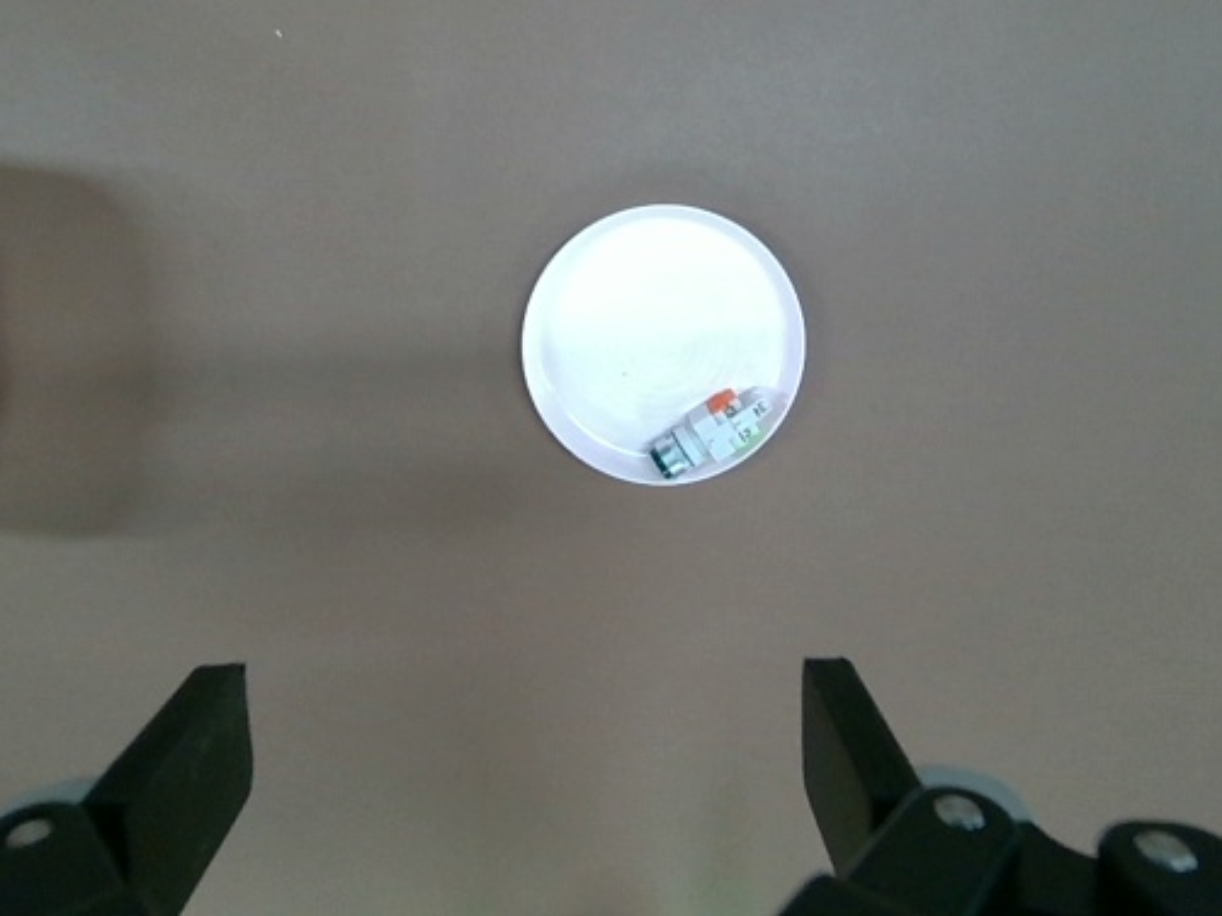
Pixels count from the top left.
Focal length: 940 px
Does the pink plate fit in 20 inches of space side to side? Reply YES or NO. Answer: YES
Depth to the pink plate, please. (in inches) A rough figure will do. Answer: roughly 25 inches
